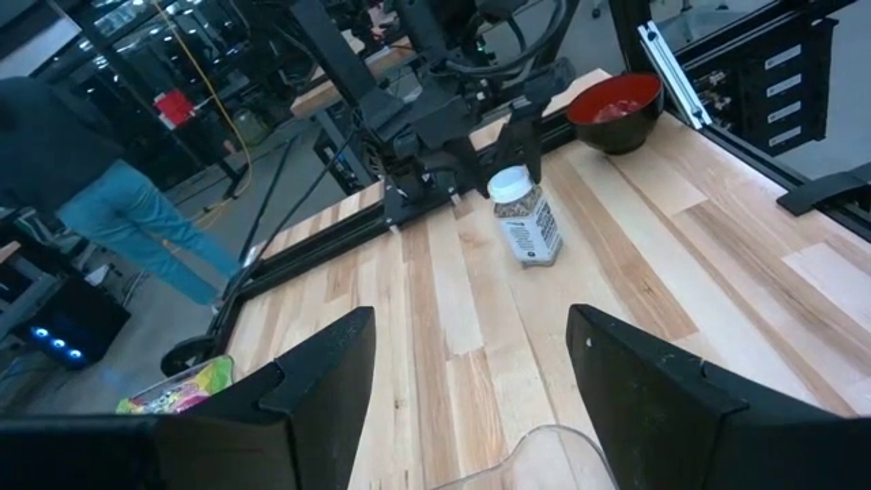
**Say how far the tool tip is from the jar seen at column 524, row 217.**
35.3cm.

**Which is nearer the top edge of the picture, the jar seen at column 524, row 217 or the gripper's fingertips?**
The jar seen at column 524, row 217.

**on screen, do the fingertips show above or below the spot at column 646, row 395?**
Above.

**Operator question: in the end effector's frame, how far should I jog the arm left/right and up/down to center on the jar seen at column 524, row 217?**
7.6cm to the right, 6.7cm down.

